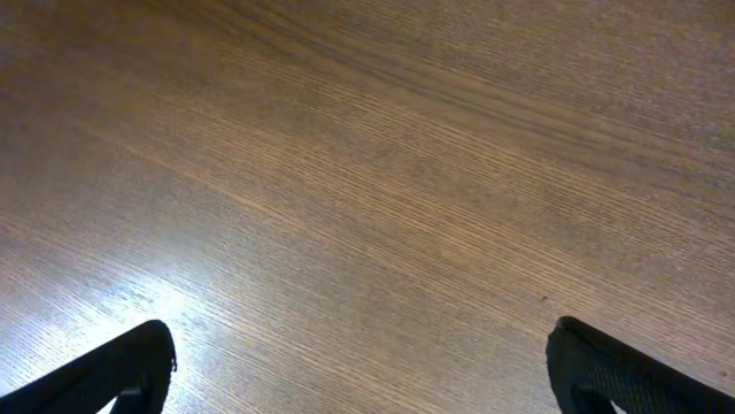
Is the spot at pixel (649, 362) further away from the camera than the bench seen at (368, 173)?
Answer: no
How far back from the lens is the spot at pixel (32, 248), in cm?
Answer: Depth: 26.9 cm.
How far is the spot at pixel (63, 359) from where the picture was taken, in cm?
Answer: Roughly 25.8 cm from the viewpoint.
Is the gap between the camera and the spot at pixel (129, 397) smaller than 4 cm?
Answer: no
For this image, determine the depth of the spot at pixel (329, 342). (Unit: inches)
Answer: That's 9.1 in.
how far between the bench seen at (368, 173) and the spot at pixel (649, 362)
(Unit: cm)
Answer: 18.2 cm or so.
